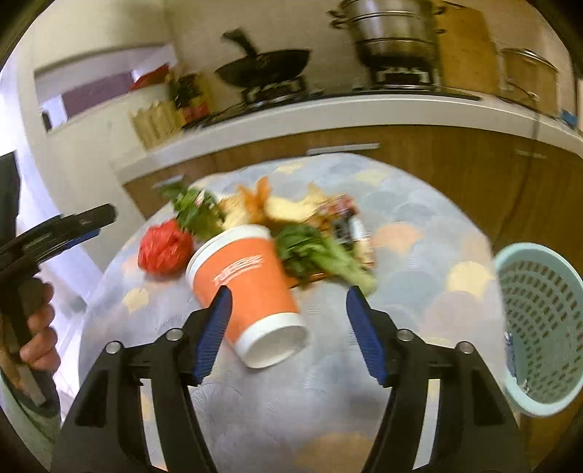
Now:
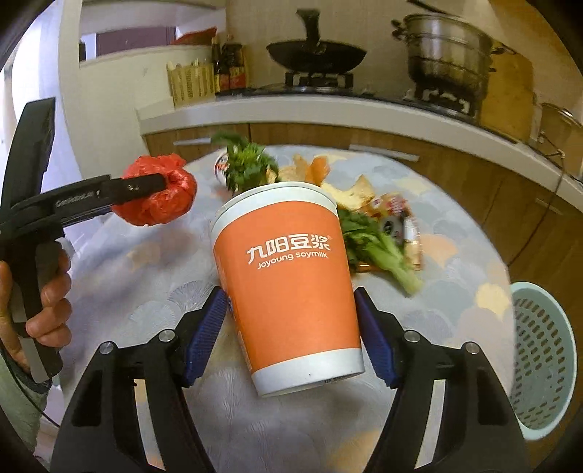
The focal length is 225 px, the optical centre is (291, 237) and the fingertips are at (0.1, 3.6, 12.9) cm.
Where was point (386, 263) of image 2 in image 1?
[333, 269]
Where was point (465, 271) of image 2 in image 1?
[432, 255]
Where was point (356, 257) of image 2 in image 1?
[305, 268]
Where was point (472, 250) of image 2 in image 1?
[439, 229]
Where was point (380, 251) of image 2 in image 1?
[325, 259]
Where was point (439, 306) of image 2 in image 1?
[401, 300]
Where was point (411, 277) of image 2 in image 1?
[361, 278]
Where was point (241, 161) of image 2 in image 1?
[184, 206]
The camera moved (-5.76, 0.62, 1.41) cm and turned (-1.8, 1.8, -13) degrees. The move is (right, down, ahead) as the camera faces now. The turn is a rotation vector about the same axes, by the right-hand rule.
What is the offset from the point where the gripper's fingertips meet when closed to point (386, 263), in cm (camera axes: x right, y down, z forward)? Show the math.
Match in image 1: (333, 269)
Lens distortion: too large to triangulate
Depth by eye ≈ 18.2 cm
Right of the camera ≈ 8.3 cm
Down from the camera ≈ 2.3 cm
From the fingertips = (right, down, depth) - fingertips = (8.3, 2.3, 18.2) - (0.1, 3.6, 12.9) = (8.2, -1.3, 5.3) cm
Between the fingers? no
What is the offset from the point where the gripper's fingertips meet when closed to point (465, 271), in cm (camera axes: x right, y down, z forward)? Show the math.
Match in image 1: (432, 255)
Lens distortion: too large to triangulate
Depth by eye ≈ 18.4 cm
Right of the camera ≈ 18.7 cm
Down from the camera ≈ 3.7 cm
From the fingertips = (right, down, depth) - fingertips = (18.7, 3.7, 18.4) - (0.1, 3.6, 12.9) = (18.6, 0.1, 5.5) cm
Between the fingers? no
